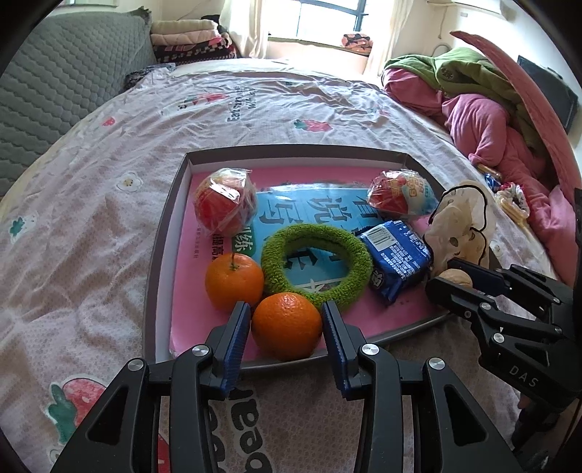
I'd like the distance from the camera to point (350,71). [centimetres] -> around 211.4 cm
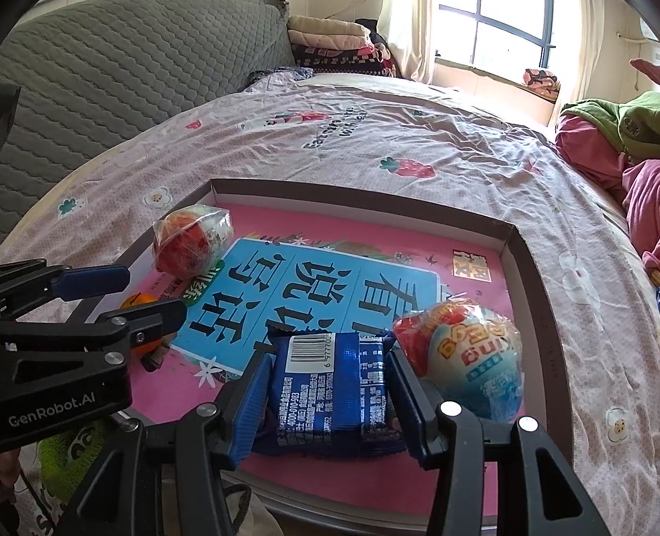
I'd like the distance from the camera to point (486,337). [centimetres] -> around 9.5 cm
